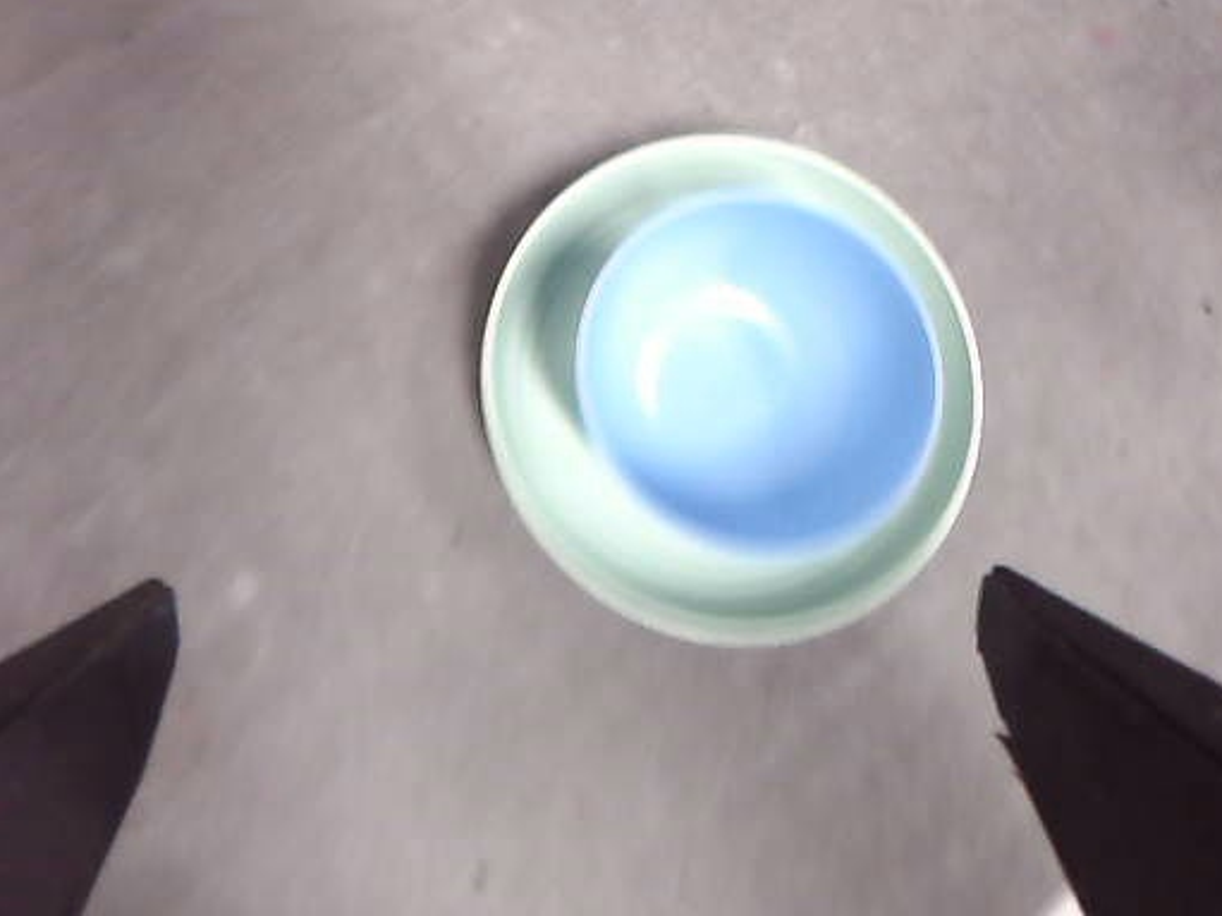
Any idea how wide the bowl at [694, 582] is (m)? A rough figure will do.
In reality, the bowl at [694, 582] is 0.21 m wide.
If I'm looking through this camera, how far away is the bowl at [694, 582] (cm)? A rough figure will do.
The bowl at [694, 582] has a depth from the camera of 41 cm.
